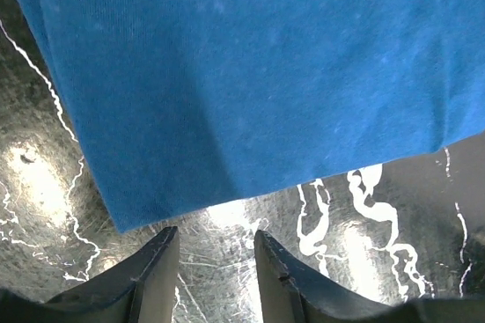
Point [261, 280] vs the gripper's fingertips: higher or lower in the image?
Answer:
Point [261, 280] is lower in the image.
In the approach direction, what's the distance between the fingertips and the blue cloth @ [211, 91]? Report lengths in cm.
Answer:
Around 4.5 cm forward.
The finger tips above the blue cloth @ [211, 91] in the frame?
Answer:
No.
